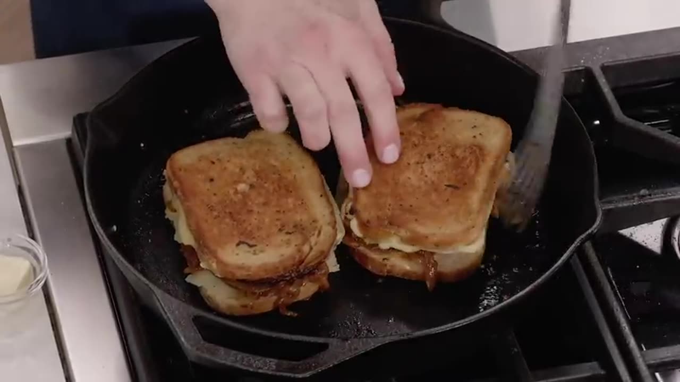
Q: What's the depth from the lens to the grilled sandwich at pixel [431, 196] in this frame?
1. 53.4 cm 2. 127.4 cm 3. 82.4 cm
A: 3
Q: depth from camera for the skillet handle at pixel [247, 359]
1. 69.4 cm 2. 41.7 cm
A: 1
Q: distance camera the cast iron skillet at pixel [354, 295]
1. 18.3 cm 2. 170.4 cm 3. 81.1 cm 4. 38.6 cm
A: 3
